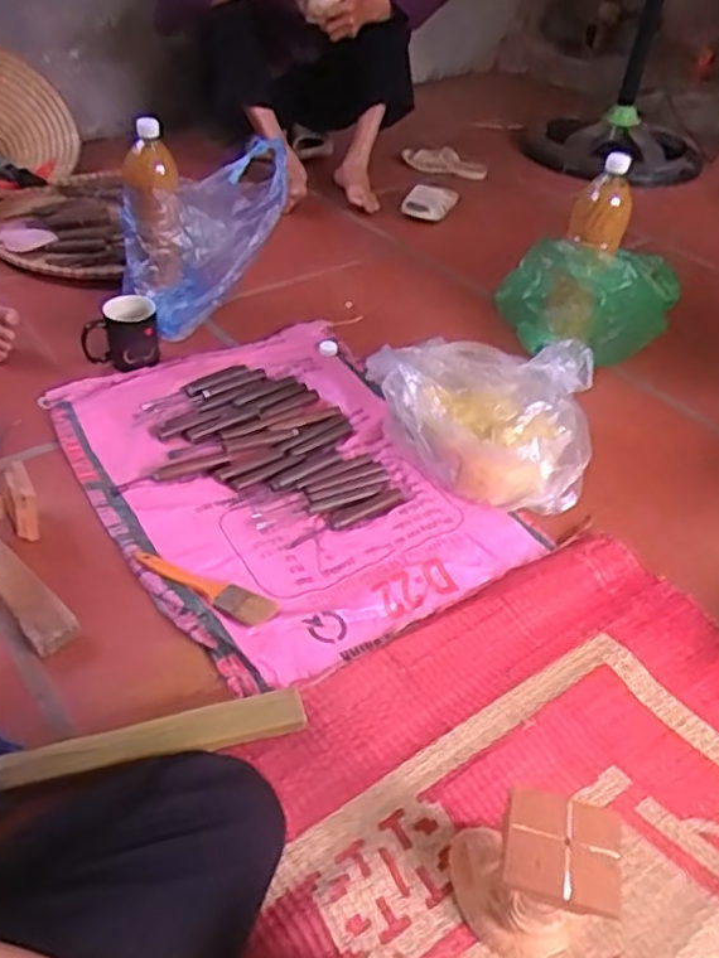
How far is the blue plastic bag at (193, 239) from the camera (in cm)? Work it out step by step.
Edge pixels: (279, 142), (162, 339)
Real size across the view: about 37.0 cm
Apparent size = sqrt((279 - 162)^2 + (339 - 142)^2) = 229 px
Focal length: about 760 px
Distance = focal length * real size / apparent size = 760 * 37.0 / 229 = 122.8 cm
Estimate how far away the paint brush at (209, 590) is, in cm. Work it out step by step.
Edge pixels: (135, 556), (275, 616)
Real size across the view: about 17.5 cm
Apparent size = sqrt((275 - 135)^2 + (616 - 556)^2) = 152 px
Distance = focal length * real size / apparent size = 760 * 17.5 / 152 = 87.5 cm
